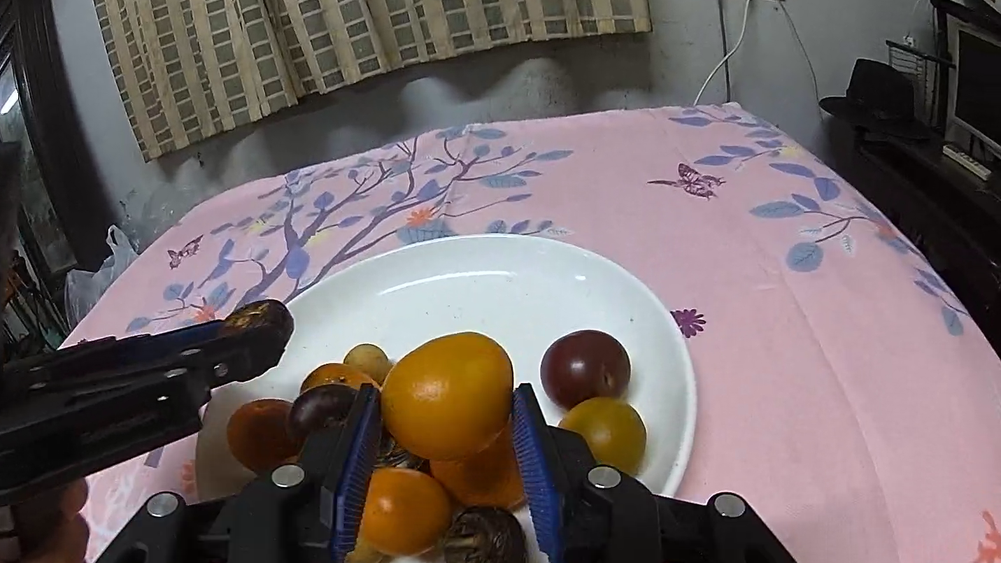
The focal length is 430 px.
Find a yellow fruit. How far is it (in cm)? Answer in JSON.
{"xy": [445, 396], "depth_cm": 11.3}
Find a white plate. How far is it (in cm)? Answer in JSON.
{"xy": [523, 291], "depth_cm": 27.1}
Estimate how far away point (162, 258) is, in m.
0.514
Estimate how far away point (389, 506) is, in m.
0.136
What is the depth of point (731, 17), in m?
0.703
